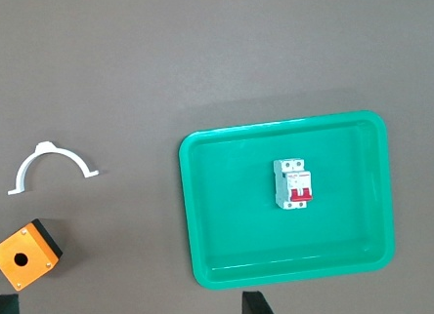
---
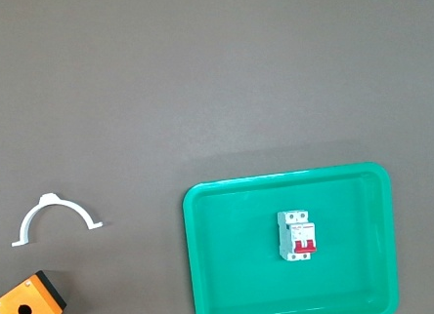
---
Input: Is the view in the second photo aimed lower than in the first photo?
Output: no
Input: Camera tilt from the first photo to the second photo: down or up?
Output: up
